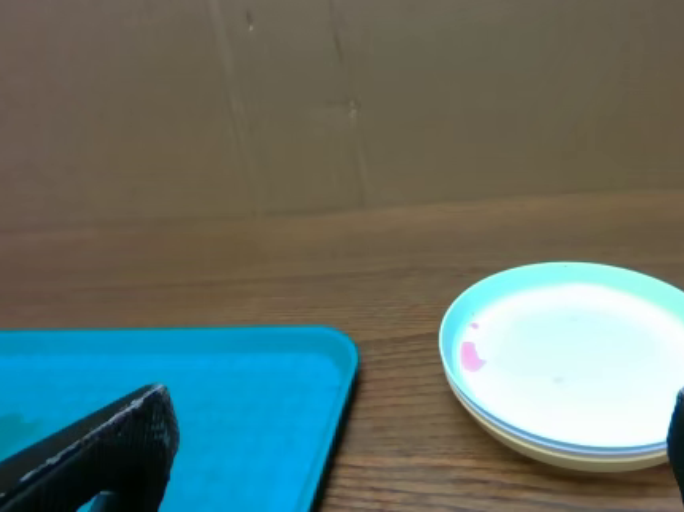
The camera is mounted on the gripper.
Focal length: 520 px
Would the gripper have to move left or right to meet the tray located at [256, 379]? left
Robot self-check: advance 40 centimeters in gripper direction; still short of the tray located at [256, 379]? no
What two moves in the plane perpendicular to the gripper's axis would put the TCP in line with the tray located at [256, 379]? left: 12.2 centimeters; down: 19.1 centimeters
